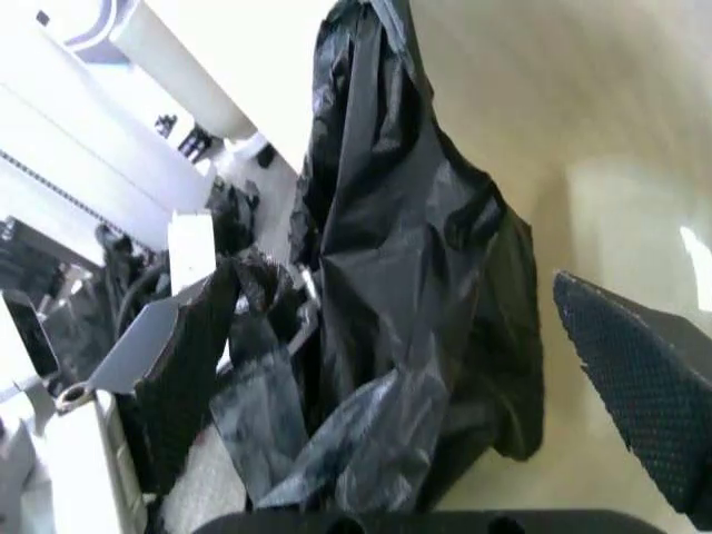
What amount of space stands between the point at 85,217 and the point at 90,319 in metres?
0.282

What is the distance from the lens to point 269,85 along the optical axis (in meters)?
0.674

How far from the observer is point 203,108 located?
3.419 feet

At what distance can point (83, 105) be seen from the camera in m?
0.992

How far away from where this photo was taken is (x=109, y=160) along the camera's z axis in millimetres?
1030

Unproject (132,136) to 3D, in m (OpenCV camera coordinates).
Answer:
(-0.670, -0.304, 1.087)

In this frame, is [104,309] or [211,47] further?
[104,309]

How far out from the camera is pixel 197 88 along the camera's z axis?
98.6cm

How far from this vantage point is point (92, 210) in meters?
0.998

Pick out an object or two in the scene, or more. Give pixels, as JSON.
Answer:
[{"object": "bag", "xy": [414, 268]}]

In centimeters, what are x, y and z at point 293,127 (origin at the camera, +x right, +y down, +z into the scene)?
(-12.3, -22.0, 74.5)

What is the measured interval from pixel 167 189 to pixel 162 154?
88mm

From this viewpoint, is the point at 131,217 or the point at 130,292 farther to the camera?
the point at 131,217

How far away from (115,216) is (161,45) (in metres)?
0.397

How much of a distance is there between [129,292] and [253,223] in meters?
0.373

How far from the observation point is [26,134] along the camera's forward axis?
896 millimetres

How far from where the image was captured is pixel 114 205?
3.393ft

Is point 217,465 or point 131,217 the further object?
point 131,217
